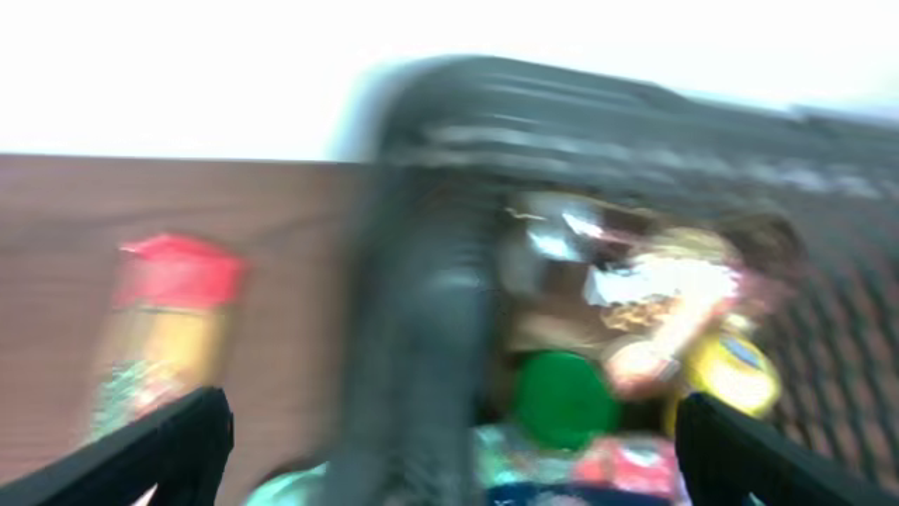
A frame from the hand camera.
In the direction the gripper is pointing, how far off is the green-lidded jar @ x=566, y=408?
=> about 179 mm
How far left or right of the fingertips is the green-lidded jar @ x=566, y=408?
=> right: 84 mm
